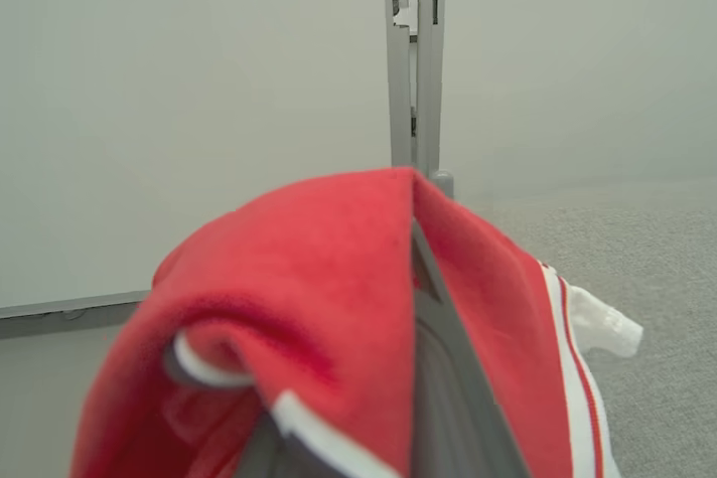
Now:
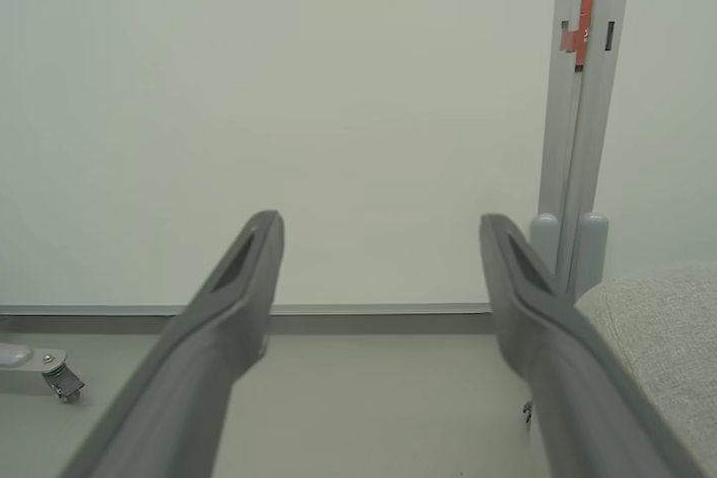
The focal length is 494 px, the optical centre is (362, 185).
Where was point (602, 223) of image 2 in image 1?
[448, 179]
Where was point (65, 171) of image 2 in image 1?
out of view
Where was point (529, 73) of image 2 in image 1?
[369, 47]
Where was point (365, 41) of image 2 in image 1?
[211, 21]
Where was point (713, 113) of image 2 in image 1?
[528, 75]
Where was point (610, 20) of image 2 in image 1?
out of view
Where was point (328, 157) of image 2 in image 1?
[187, 137]
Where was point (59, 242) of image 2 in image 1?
out of view
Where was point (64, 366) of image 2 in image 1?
out of view
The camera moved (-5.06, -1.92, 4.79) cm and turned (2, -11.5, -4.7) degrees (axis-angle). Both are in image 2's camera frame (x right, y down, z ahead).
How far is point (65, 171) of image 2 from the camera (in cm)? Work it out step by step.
Same point in image 1: out of view, so can't triangulate
Depth ≈ 73.1 cm
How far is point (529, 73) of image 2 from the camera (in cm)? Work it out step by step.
Same point in image 1: (369, 47)
Lens distortion: small
Without the rotation = (369, 47) rotated by (-2, 11.5, 4.7) degrees = (480, 67)
Shift in x = 480 - 529 = -49 px
Pixels from centre = 480 - 362 = 118 px
Depth = (focal length * move right - pixels from centre * move ahead) / shift = (494 * (-5.06) - 118 * 4.79) / (-49) = (-2499.64 - 565.22) / (-49) = -3064.86 / (-49) = 62.5 cm
